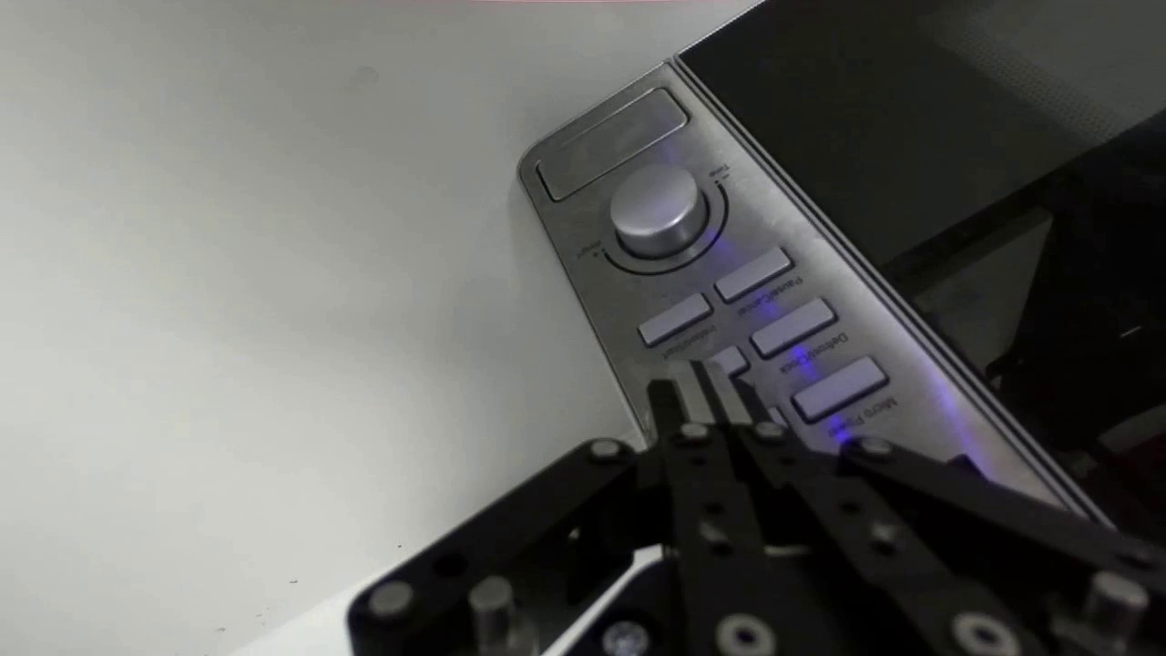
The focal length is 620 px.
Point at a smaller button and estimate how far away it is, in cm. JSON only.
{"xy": [690, 311], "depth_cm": 19.1}
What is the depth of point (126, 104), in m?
0.210
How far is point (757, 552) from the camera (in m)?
0.086
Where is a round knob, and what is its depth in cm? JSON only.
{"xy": [658, 201], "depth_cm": 20.5}
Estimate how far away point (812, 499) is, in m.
0.099
